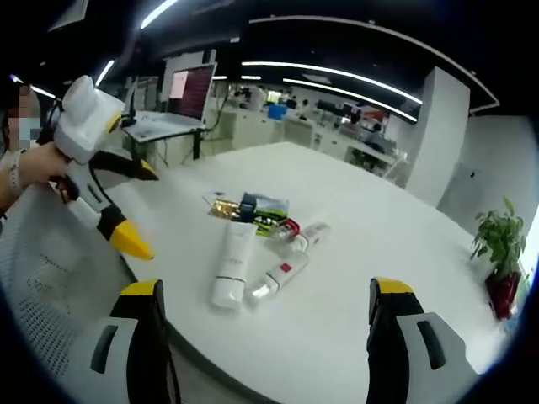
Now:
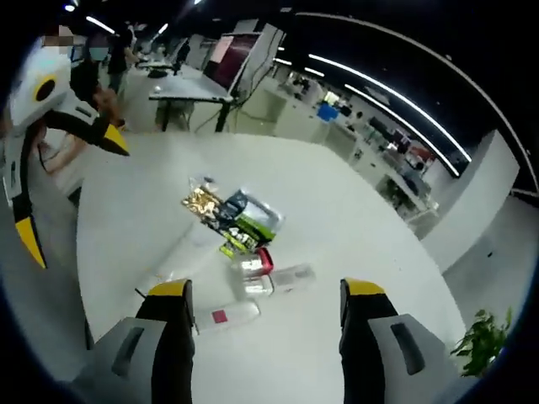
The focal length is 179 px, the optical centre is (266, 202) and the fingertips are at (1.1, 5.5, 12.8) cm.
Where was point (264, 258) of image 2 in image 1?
[292, 225]
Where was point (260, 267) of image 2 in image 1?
[291, 231]
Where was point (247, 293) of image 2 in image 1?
[292, 250]
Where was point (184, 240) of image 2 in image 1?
[229, 235]
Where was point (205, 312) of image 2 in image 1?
[275, 269]
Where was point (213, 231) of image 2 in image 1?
[245, 223]
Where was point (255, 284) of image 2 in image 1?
[295, 242]
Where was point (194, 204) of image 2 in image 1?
[218, 212]
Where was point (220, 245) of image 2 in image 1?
[255, 229]
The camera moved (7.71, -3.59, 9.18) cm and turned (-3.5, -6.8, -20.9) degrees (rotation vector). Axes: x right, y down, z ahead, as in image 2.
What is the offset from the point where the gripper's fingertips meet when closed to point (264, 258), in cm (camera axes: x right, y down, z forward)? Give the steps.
In image 1: (292, 225)
Lens distortion: small
Corrected for the turn = (292, 225) rotated by (3.5, 6.8, 20.9) degrees = (305, 226)
Shift in x = 305 - 264 = 41 px
Pixels from centre = 305 - 266 = 39 px
Depth = (focal length * move right - pixels from centre * move ahead) / shift = (179 * 7.71 - 39 * 9.18) / 41 = (1380.09 - 358.02) / 41 = 1022.07 / 41 = 24.9 cm
Right of the camera: about -0.4 cm
Down from the camera: about 8.0 cm
From the fingertips = (right, down, depth) - fingertips = (-0.4, 8.0, 24.9) - (1.1, 5.5, 12.8) = (-1.5, 2.5, 12.1) cm
Would the fingertips close on that exact spot? no
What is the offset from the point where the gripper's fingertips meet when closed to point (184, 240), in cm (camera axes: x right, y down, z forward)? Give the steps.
In image 1: (229, 235)
Lens distortion: too large to triangulate
Estimated depth: about 23.6 cm
Right of the camera: about -12.0 cm
Down from the camera: about 5.4 cm
From the fingertips = (right, down, depth) - fingertips = (-12.0, 5.4, 23.6) - (1.1, 5.5, 12.8) = (-13.1, -0.1, 10.8) cm
Would the fingertips close on that exact spot? no
